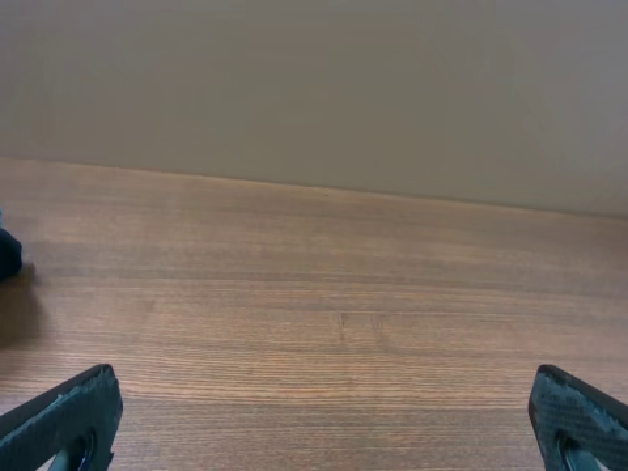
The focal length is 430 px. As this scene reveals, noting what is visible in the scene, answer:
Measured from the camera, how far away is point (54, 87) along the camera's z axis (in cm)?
53.5

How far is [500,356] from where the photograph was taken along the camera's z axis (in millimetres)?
363

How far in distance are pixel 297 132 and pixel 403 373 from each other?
0.36 m

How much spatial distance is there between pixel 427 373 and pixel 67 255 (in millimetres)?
343

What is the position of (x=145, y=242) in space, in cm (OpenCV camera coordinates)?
(-17.3, 0.8, 44.4)

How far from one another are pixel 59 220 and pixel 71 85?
19.0cm

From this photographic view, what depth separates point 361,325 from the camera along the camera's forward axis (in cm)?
37.6

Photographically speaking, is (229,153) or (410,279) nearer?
(410,279)

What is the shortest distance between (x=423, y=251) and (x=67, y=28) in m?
0.49

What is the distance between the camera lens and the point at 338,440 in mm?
276

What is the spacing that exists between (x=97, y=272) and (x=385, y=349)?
10.50 inches

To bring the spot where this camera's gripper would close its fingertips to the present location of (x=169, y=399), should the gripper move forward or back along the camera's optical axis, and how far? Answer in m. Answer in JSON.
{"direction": "forward", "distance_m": 0.191}

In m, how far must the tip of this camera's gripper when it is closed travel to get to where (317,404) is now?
0.22

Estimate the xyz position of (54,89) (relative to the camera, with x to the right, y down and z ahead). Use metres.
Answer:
(-0.322, -0.181, 0.536)

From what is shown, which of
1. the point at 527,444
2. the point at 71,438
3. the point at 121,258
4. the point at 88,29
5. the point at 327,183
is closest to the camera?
the point at 71,438

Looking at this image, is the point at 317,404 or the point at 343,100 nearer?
the point at 317,404

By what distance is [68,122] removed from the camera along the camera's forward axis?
55.7 centimetres

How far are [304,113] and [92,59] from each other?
0.867ft

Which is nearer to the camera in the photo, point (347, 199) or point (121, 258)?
point (121, 258)

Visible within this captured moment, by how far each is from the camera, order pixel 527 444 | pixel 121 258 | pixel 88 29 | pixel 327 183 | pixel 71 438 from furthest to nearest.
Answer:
pixel 327 183 → pixel 88 29 → pixel 121 258 → pixel 527 444 → pixel 71 438

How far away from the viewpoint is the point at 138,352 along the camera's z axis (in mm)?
318

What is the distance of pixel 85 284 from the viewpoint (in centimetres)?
37.6

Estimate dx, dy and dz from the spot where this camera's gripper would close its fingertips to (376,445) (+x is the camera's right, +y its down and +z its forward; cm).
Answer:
(3.8, 10.4, 18.1)

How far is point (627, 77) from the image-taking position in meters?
0.57

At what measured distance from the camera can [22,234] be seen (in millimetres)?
427

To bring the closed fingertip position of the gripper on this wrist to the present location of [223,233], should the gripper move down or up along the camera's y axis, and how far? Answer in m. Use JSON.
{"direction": "up", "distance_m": 0.036}

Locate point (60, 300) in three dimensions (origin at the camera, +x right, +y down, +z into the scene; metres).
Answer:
(-0.208, 0.053, 0.354)
